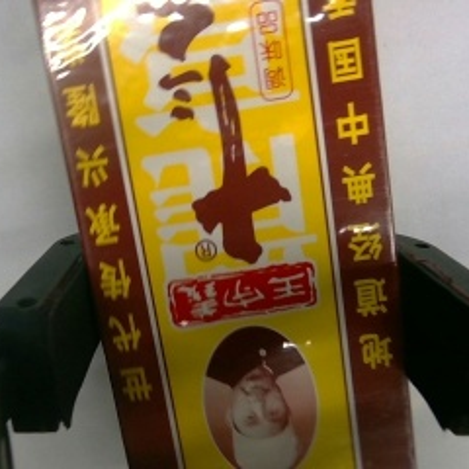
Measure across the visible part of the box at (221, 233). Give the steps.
Real size ~ 5.2 cm
Edge pixels: (85, 247), (390, 217)
Apparent size = sqrt((390 - 85)**2 + (247 - 217)**2) = 306 px
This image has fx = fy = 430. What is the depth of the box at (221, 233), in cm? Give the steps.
Distance from the camera = focal length * real size / apparent size = 430 * 5.2 / 306 = 7.3 cm
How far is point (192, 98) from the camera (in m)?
0.068
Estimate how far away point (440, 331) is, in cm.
7.0
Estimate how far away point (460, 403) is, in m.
0.067
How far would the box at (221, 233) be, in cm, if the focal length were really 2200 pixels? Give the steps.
Distance from the camera = focal length * real size / apparent size = 2200 * 5.2 / 306 = 37.4 cm
